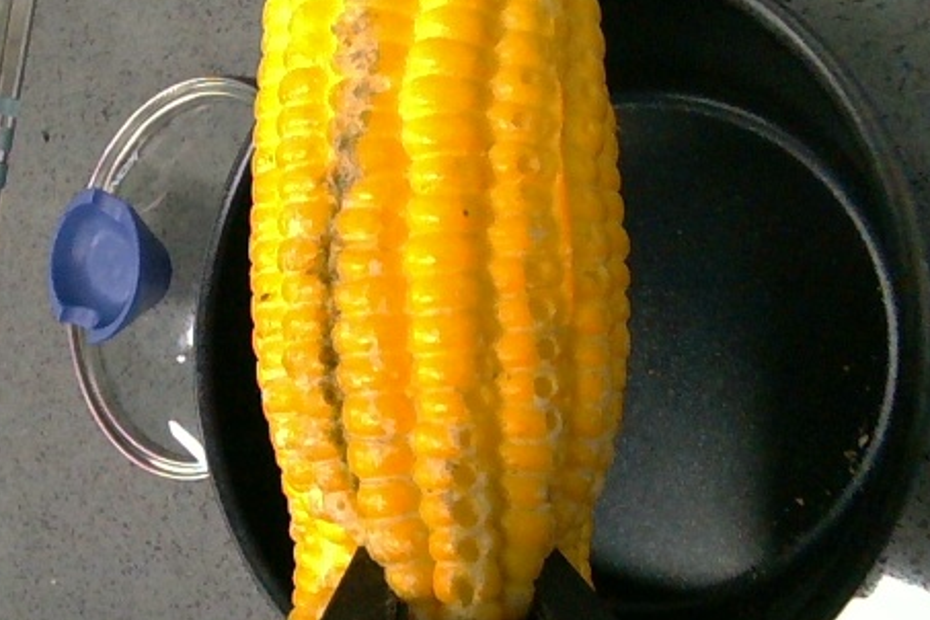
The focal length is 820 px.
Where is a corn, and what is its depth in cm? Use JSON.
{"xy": [440, 276], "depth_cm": 8.3}
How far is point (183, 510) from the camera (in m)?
0.346
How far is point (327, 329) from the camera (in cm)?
8.9
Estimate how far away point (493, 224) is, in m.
0.085
